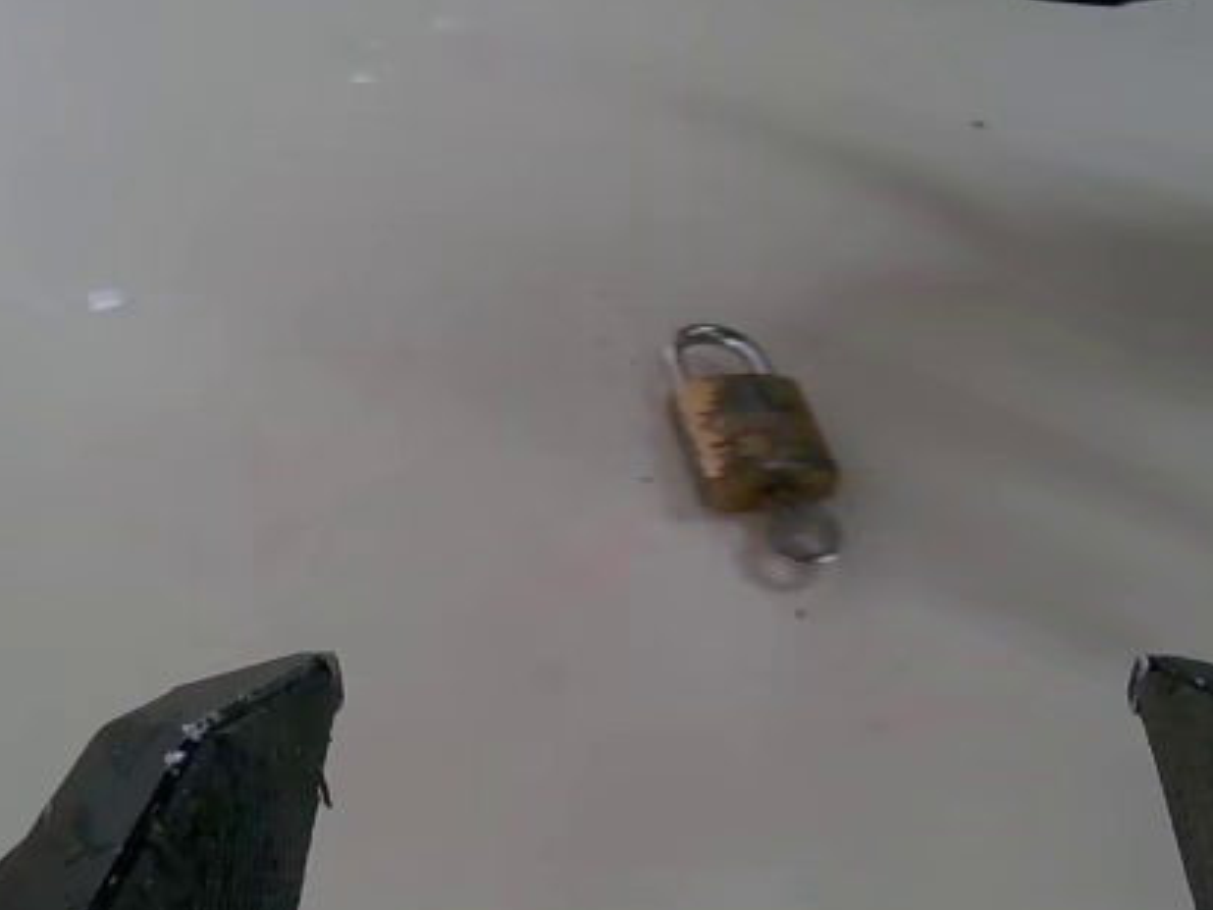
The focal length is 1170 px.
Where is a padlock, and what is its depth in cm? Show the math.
Pixel: (758, 452)
Endpoints: (683, 451), (804, 399)
Size in the image = sqrt((804 - 683)^2 + (451 - 399)^2) = 132 px
Actual size ≈ 2.3 cm
Depth = focal length * actual size / size in the image = 1170 * 2.3 / 132 = 20.4 cm
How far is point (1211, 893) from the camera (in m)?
0.090
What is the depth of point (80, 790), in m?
0.071
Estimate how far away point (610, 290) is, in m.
0.221
